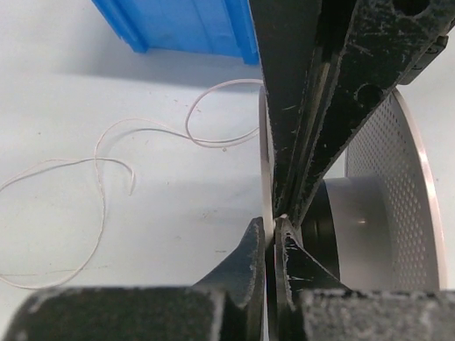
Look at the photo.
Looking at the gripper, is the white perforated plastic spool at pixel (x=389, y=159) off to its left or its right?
right
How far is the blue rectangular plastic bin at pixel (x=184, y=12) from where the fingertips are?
approximately 280 mm
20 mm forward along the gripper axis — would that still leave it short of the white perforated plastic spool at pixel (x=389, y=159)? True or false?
true
